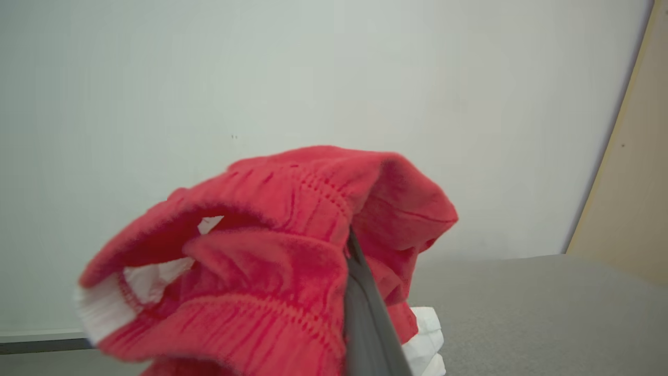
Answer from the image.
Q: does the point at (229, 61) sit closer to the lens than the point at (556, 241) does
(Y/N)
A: Y
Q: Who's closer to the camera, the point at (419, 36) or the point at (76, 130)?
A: The point at (76, 130)
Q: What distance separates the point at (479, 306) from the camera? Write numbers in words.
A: Forty-four centimetres
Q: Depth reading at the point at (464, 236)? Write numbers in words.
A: Eighty-three centimetres
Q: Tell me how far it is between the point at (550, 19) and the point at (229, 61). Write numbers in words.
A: Eighty-five centimetres
